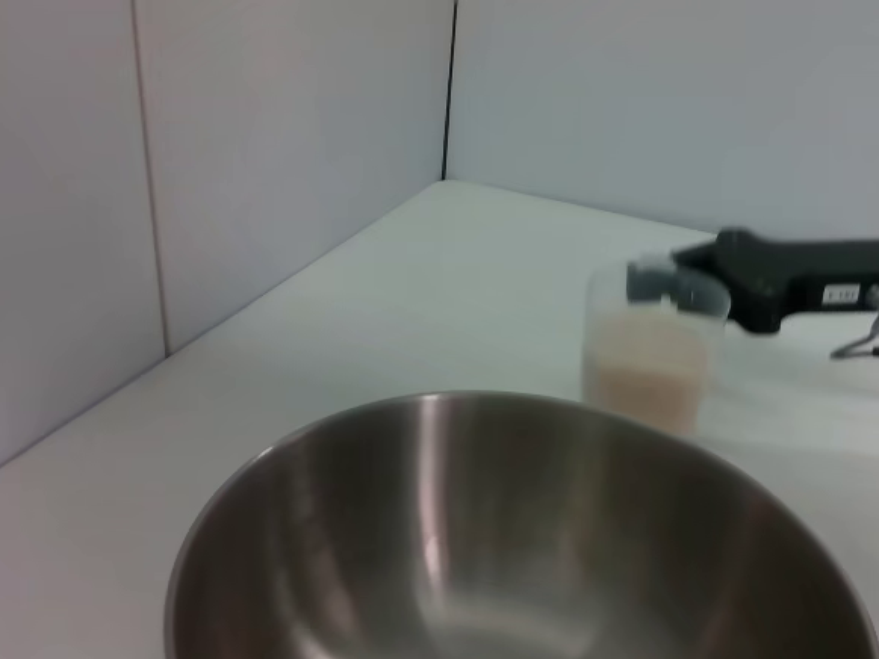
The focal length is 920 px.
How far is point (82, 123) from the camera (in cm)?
44.8
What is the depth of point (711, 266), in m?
0.514
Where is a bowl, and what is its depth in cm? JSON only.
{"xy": [450, 558], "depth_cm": 40.0}
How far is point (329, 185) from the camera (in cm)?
67.8
